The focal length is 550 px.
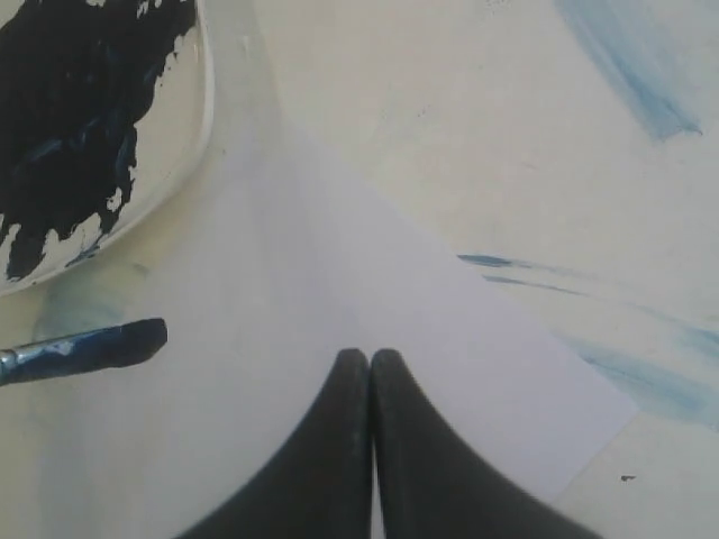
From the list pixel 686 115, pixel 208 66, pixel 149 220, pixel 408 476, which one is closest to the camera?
pixel 408 476

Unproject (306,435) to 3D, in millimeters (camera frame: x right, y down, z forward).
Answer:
(-8, 28, 83)

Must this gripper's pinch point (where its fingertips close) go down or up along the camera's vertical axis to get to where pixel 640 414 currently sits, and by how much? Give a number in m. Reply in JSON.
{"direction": "down", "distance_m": 0.021}

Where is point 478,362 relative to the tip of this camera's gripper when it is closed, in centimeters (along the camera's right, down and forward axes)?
(4.2, 0.9, 8.2)

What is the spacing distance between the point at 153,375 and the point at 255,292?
2.89 inches

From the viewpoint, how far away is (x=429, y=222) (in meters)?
0.215

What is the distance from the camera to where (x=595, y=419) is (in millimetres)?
183

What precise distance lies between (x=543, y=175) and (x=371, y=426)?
0.134 meters

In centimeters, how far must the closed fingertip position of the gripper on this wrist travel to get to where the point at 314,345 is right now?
11.6

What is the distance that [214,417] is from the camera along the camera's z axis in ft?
0.837

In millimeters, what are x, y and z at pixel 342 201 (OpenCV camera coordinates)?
(-7, -18, 233)

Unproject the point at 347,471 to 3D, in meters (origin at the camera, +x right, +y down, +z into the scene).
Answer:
(-0.001, 0.030, 0.073)

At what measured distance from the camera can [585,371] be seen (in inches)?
7.32

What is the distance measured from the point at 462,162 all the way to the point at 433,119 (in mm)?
22

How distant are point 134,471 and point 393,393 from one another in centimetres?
23.1

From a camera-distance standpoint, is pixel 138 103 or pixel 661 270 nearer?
pixel 661 270

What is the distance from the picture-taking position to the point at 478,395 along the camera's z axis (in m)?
0.201

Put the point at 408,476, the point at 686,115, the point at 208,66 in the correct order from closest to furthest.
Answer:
the point at 408,476 → the point at 686,115 → the point at 208,66

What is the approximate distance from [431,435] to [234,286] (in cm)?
18.7

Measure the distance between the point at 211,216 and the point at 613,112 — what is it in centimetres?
17.7

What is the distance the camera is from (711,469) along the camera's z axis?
6.63 inches

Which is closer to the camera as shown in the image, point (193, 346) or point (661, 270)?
point (661, 270)

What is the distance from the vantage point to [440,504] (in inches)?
2.51

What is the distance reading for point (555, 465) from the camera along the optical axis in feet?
0.616

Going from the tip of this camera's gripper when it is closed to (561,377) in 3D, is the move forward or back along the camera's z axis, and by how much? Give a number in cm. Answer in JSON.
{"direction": "forward", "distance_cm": 6.9}

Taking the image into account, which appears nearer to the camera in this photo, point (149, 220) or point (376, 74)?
point (376, 74)

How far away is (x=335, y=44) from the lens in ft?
0.789
